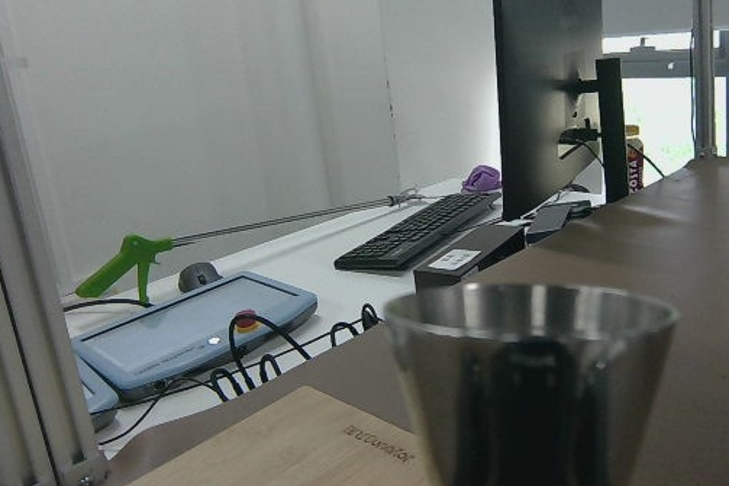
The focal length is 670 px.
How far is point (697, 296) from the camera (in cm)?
73.4
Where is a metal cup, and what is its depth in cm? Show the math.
Pixel: (528, 380)
Opposite edges: (409, 406), (650, 406)
Size in pixels = 650 - 409 = 241 px
Physical size ≈ 3.7 cm
Distance = focal length × physical size / size in pixels = 670 × 3.7 / 241 = 10.3 cm
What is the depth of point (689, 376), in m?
0.58
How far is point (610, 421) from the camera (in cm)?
9.7
